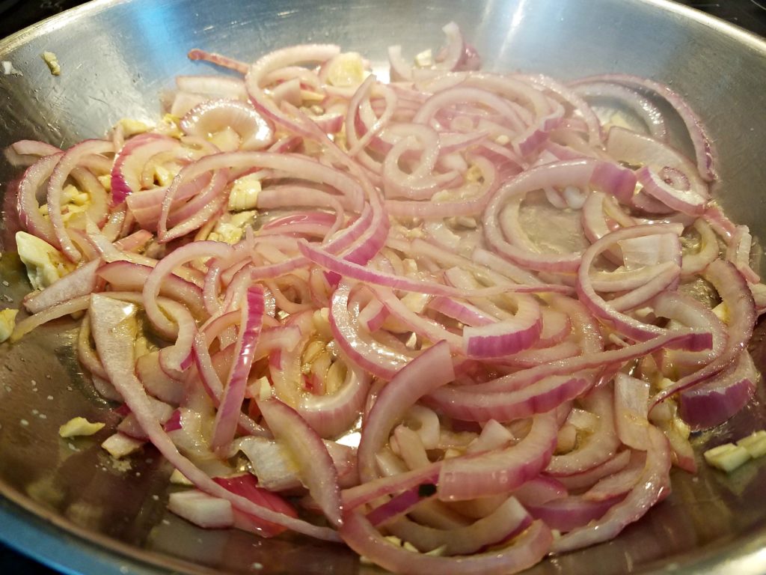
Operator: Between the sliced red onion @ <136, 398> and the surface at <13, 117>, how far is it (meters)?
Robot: 0.111 m
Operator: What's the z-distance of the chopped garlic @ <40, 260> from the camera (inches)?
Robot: 8.3 in
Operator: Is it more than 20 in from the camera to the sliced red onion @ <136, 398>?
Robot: nope
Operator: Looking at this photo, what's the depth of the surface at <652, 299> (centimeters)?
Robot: 20.8 cm
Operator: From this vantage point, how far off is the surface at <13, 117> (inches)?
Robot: 9.4 in
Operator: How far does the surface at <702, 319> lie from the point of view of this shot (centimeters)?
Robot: 20.1 cm
